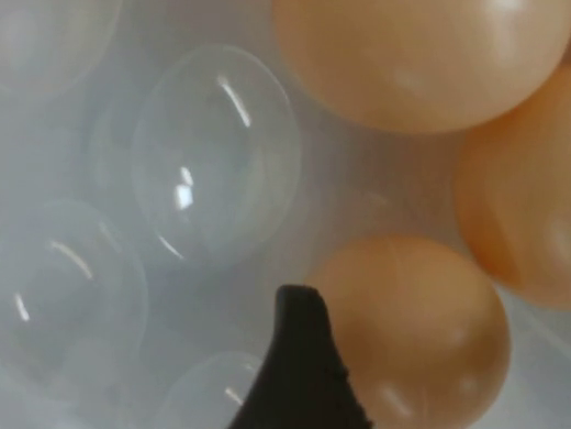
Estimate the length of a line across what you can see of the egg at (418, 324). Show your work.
Real span ~ 3.9 cm
Edges: (380, 237), (463, 428)
Span in pixels = sqrt((463 - 380)**2 + (428 - 237)**2) = 208 px
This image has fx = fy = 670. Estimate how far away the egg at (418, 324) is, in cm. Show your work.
Distance = focal length * real span / span in pixels = 670 * 3.9 / 208 = 12.6 cm
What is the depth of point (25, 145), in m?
0.151
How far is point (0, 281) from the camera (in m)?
0.160
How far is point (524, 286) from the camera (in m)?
0.130
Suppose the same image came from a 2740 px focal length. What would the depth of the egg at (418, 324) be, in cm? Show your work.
Distance = focal length * real span / span in pixels = 2740 * 3.9 / 208 = 51.4 cm
